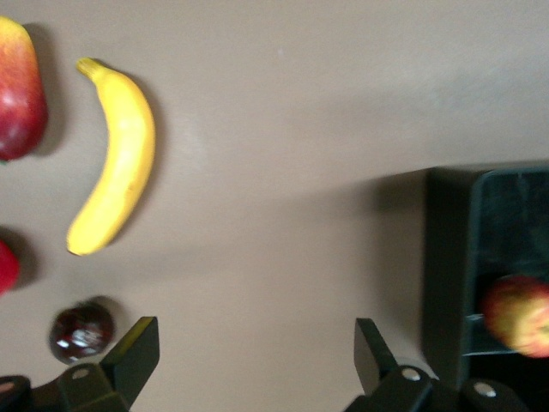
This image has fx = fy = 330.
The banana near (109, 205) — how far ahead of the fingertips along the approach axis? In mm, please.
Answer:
150 mm.
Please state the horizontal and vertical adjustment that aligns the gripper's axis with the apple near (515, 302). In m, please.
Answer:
Right 0.236 m, down 0.039 m.
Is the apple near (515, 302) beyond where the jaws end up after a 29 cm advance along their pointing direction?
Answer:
No.
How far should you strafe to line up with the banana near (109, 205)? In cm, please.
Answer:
Left 14.7 cm.
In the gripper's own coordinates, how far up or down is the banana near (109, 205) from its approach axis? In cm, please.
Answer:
Up 5.3 cm.
